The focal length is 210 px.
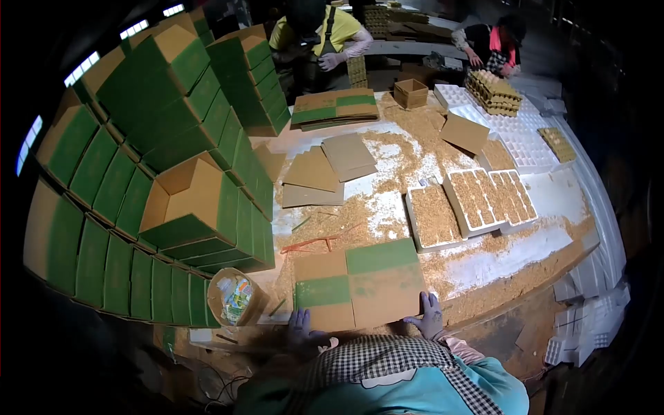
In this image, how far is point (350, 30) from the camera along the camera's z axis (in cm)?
83.3

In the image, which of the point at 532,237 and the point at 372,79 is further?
the point at 372,79

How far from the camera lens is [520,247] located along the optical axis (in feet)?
2.100

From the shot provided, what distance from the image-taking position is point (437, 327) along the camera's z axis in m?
0.479

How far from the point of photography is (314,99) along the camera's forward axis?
3.573 feet

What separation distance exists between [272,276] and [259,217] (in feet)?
0.733

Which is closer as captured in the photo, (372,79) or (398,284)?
(398,284)

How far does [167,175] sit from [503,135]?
147.4 centimetres

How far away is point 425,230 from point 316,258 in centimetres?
38.8

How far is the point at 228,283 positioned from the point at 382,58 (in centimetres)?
337.0

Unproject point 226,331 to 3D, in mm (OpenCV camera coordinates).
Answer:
(-541, 594, 760)

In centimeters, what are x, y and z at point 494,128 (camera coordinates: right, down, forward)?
(83.4, -41.5, 87.9)

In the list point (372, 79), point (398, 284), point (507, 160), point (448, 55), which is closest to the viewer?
point (398, 284)

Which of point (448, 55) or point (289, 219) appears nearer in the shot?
point (289, 219)

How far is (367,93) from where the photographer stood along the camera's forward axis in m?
1.099

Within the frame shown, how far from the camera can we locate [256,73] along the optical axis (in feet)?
2.558

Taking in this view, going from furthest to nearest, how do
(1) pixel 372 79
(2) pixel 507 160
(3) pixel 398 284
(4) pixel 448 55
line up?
1. (1) pixel 372 79
2. (4) pixel 448 55
3. (2) pixel 507 160
4. (3) pixel 398 284

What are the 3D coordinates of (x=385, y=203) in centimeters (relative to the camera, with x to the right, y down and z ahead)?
(17.4, -0.7, 81.9)

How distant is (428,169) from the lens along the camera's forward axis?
2.875 feet

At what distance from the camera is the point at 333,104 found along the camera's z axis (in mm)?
1084

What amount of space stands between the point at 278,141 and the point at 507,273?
124.8 centimetres

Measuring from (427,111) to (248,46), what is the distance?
995 millimetres

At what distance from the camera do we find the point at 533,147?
800 mm
